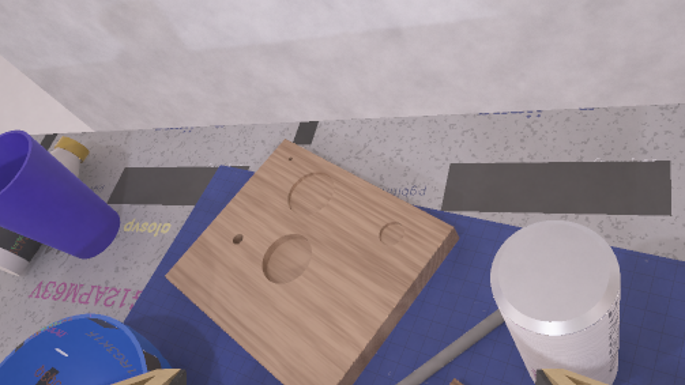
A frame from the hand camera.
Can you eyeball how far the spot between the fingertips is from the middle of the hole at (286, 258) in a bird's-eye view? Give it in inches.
roughly 9 in
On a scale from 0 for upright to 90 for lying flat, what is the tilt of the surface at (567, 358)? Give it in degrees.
roughly 0°
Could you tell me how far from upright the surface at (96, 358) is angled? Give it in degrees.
roughly 21°
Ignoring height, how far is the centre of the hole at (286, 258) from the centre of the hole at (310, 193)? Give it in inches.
roughly 2 in
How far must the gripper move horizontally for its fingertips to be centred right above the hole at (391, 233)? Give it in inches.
roughly 7 in
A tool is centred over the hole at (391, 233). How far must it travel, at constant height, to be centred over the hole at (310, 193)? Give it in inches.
roughly 3 in
